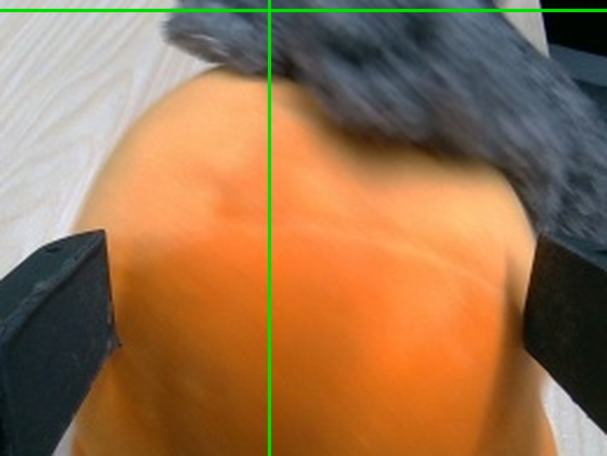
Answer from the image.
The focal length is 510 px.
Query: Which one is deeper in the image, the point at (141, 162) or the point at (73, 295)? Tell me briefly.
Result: I'd go with the point at (141, 162).
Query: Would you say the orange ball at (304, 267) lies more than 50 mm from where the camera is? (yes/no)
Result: Yes.
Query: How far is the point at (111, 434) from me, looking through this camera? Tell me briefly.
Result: The camera is 95 mm from the point at (111, 434).
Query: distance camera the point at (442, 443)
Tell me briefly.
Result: 96 mm.
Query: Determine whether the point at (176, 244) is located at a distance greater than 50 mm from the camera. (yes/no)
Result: Yes.
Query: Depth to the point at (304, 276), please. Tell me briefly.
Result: Approximately 100 mm.
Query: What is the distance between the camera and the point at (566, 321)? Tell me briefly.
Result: Its depth is about 88 mm.
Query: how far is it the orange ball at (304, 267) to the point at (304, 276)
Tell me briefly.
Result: Just about 2 mm.
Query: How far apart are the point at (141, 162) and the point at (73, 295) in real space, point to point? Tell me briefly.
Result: Just about 39 mm.
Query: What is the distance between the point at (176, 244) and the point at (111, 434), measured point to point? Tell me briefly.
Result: Somewhere around 39 mm.
